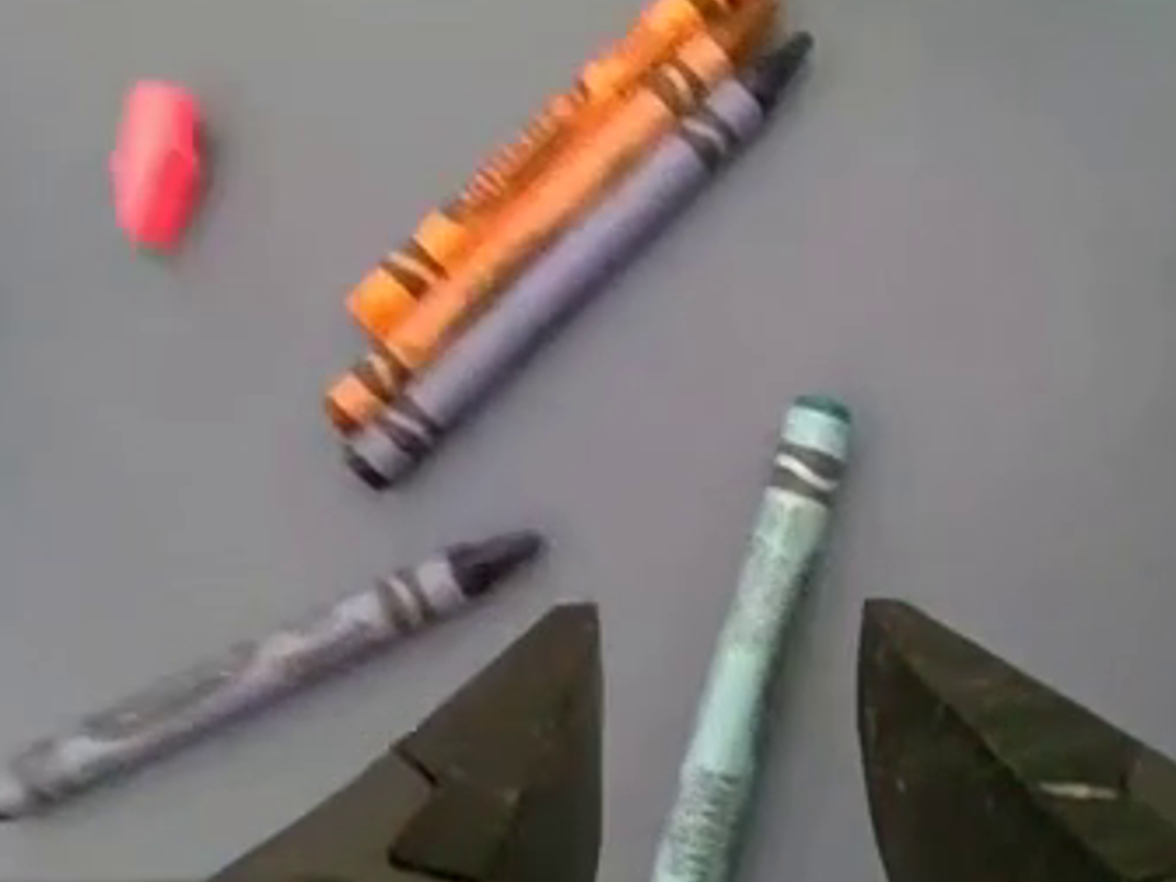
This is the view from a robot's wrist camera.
Tell me the distance between the camera and the grey crayon located at (x=208, y=694).
A. 3.2 in
B. 6.7 in
C. 13.8 in
D. 1.6 in
B
Grasp planning: width of the pink eraser located at (x=155, y=152)?
A. 1.0 in
B. 0.6 in
B
Along whichever side is longest, how long is the pink eraser located at (x=155, y=152)?
A. 0.4 in
B. 0.6 in
C. 1.7 in
D. 1.1 in
D
